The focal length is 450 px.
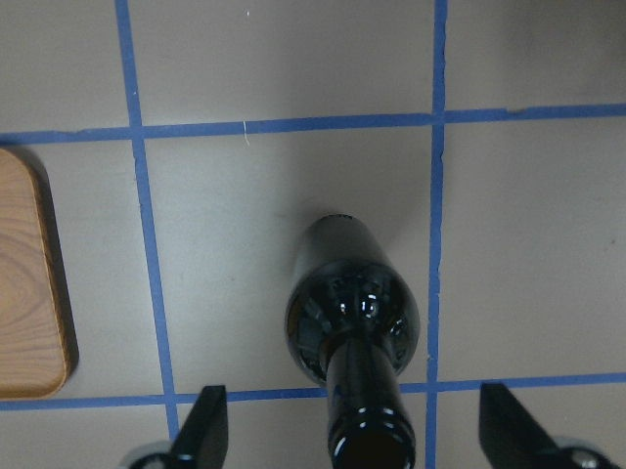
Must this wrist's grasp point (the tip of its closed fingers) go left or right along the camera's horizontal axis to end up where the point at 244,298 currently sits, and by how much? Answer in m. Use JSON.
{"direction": "left", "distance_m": 0.076}

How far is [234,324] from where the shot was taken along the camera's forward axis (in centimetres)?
40.0

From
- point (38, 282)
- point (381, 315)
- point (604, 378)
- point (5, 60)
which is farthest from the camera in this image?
point (604, 378)

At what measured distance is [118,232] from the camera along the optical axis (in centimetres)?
38.0

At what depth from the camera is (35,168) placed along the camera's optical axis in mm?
367

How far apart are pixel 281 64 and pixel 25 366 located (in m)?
0.347

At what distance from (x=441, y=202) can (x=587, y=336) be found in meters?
0.184

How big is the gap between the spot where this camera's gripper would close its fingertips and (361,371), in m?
0.014

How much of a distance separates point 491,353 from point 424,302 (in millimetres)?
79

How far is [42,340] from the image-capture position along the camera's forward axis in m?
0.399

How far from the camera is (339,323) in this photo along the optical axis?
0.212m

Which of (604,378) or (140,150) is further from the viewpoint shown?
(604,378)

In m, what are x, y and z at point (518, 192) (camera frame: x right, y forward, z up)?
(0.166, 0.374, 0.034)

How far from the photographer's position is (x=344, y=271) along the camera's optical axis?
0.758ft

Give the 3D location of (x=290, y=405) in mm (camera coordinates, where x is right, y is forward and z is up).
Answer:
(-25, 418, -159)

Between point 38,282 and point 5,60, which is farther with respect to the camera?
point 38,282

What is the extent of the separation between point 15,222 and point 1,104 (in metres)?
0.095

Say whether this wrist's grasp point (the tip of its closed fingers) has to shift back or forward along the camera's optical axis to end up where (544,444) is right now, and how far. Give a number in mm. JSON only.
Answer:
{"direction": "back", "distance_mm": 48}

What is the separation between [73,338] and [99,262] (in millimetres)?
77

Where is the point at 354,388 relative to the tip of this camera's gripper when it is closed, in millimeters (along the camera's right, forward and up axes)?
(2, 2, 3)

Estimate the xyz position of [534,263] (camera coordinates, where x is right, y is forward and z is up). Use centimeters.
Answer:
(18.6, 38.7, -2.5)

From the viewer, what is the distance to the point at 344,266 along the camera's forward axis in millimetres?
235

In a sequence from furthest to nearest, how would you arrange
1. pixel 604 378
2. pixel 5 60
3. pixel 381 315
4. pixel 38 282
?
pixel 604 378 → pixel 38 282 → pixel 5 60 → pixel 381 315

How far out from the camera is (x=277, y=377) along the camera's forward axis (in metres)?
0.412

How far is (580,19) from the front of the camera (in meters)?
0.343

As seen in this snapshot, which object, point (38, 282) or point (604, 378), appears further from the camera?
point (604, 378)

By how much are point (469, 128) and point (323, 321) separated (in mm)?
226
